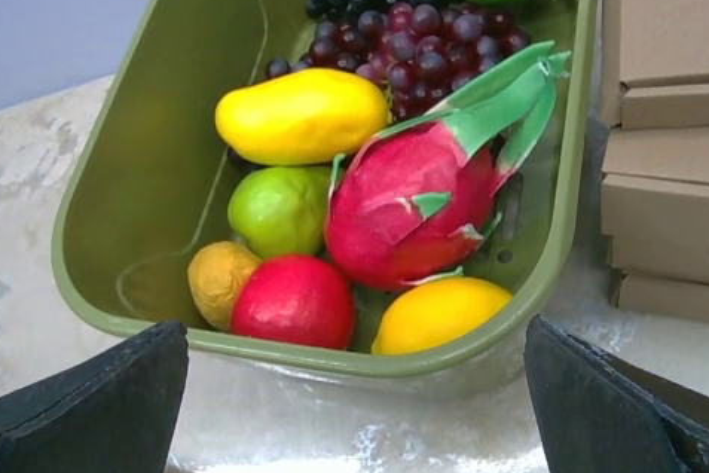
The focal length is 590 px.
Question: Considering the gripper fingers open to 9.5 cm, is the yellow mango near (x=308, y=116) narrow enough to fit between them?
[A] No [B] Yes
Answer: [B]

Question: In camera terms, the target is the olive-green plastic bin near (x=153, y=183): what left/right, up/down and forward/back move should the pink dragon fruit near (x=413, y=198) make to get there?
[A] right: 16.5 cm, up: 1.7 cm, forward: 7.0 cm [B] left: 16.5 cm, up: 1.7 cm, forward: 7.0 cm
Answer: [B]

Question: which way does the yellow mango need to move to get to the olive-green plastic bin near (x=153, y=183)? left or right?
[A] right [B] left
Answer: [B]

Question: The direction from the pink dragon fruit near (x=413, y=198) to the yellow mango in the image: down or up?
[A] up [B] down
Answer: [A]

